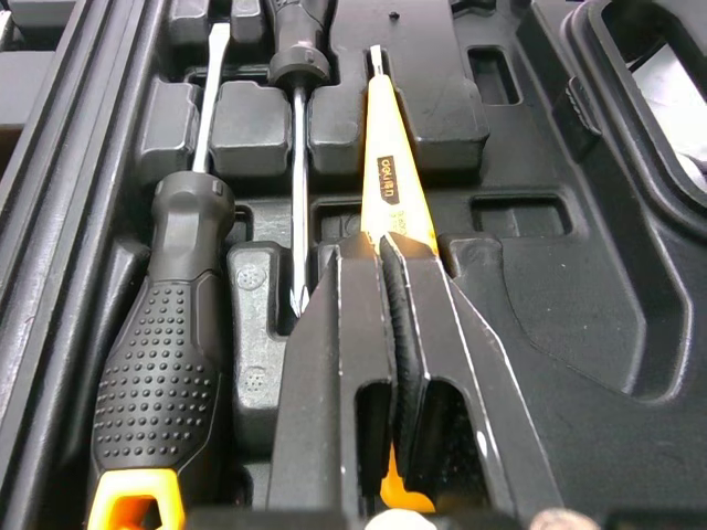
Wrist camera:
Input: Camera-wise, point (348, 215) or point (125, 265), which is closer? Tell me briefly.
Output: I'd say point (125, 265).
Input: Find the distance between point (505, 138) and the camera. Report lengths in metres. Tell me briefly.
Output: Its depth is about 0.142 meters.
Input: Which of point (186, 452) or point (338, 106) is the shorter distance from the camera? Tell me briefly.
Output: The closer one is point (186, 452).
Input: depth from camera for point (304, 60)
Report lengths in metres. Tell me briefly.
Output: 0.133 meters.
Input: How far is point (186, 452) away from point (337, 131)? Report lengths in metres. Tell me briefly.
Output: Around 0.089 meters, point to point.
Input: Please determine how far apart point (304, 60) and point (338, 106) are. Report lengths in metres. Tell me briefly.
Output: approx 0.019 meters
Input: Point (337, 131) — depth? Report lengths in metres. Tell me briefly.
Output: Approximately 0.125 meters.
